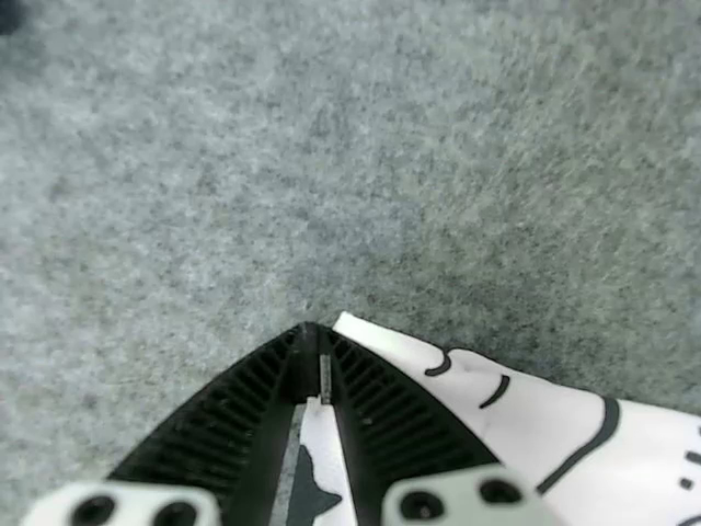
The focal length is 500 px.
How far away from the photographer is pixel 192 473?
81 millimetres

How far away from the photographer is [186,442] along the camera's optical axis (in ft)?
0.289

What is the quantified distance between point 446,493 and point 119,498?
48 millimetres

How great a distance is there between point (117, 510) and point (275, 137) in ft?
0.241

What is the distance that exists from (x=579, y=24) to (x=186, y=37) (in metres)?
0.081

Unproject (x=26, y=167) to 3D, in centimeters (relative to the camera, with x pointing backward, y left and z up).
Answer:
(-10.6, 6.6, 1.9)

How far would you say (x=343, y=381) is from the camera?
10.6 centimetres

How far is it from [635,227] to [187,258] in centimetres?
10.4

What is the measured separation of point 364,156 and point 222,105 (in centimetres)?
3.2

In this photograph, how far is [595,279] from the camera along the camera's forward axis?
12.1 centimetres

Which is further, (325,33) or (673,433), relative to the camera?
(673,433)

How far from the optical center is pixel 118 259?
113 millimetres

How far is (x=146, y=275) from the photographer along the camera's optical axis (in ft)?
0.374

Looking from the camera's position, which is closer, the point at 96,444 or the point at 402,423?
the point at 402,423

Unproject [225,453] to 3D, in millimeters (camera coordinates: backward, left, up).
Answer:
(-86, 19, -34)

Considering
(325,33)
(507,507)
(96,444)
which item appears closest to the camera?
(507,507)

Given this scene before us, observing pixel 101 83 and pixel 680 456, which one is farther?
pixel 680 456

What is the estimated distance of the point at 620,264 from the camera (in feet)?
0.393

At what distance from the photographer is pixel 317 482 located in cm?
12.6

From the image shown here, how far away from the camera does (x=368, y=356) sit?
0.111 meters

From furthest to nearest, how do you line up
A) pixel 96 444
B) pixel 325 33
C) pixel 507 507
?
pixel 96 444 > pixel 325 33 > pixel 507 507

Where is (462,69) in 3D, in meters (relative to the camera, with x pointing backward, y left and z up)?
(-0.105, -0.026, 0.040)

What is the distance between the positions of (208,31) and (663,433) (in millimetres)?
144
